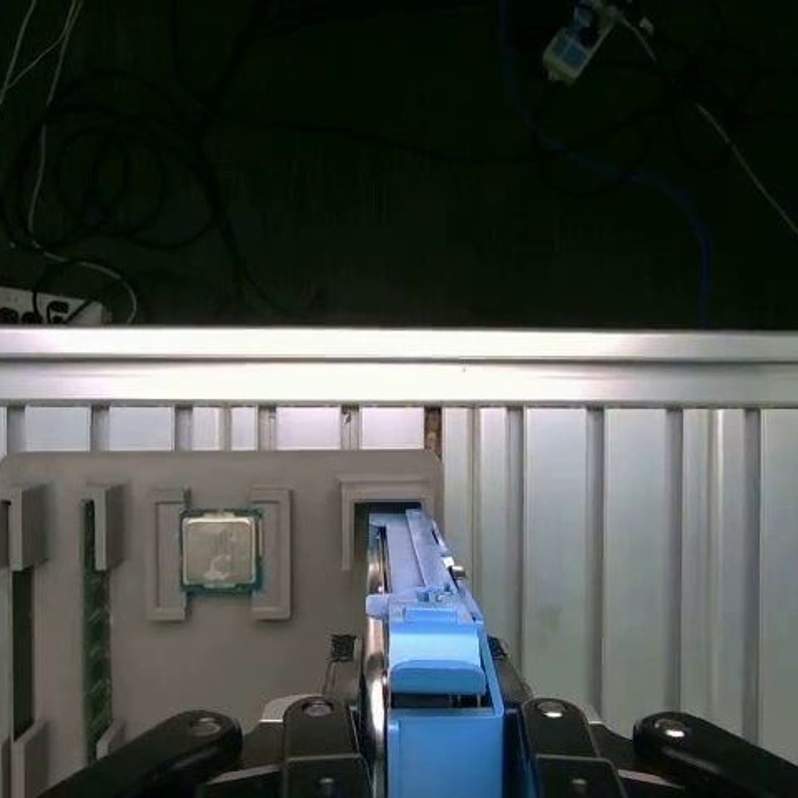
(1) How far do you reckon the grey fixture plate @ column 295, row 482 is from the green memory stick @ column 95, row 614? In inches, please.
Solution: 4.1 inches
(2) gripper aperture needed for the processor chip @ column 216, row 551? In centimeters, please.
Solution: 3.6 centimeters
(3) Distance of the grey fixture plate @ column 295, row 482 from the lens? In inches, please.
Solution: 12.1 inches
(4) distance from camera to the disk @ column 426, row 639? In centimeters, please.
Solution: 12.7 centimeters
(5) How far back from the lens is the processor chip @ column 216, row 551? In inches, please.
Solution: 11.6 inches
